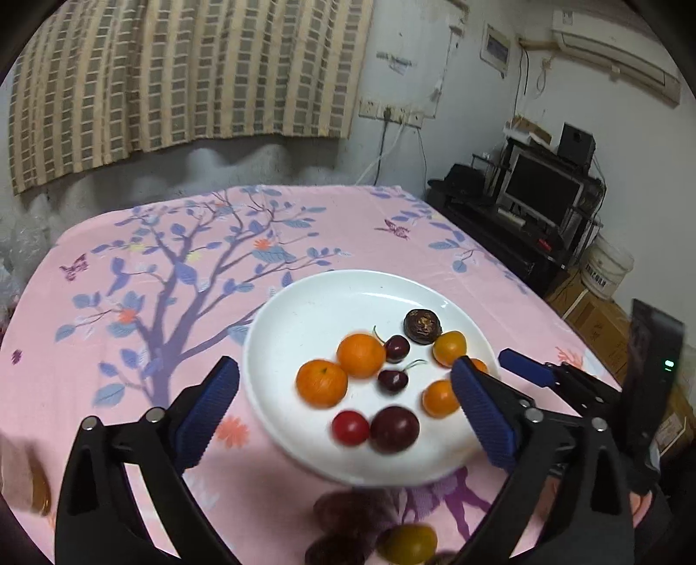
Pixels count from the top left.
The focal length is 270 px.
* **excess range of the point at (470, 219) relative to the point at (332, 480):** 928 mm
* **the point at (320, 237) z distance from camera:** 451 mm
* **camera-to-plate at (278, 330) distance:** 267 mm
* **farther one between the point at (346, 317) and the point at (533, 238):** the point at (533, 238)
